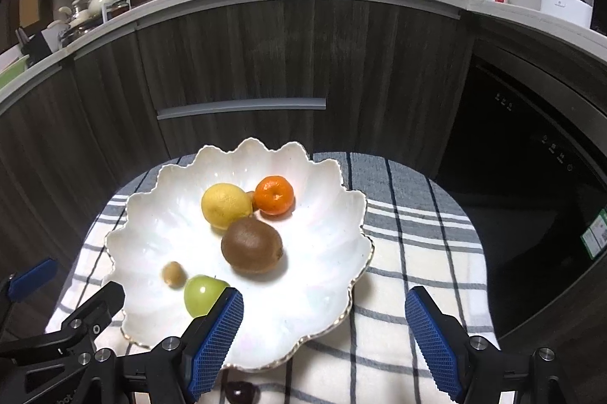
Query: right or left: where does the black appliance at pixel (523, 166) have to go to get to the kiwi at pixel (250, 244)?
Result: left
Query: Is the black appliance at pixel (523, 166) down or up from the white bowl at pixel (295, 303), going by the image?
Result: up
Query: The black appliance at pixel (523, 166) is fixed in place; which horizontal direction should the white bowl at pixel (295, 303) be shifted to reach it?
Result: right
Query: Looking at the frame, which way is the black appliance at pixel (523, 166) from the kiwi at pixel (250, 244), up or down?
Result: up
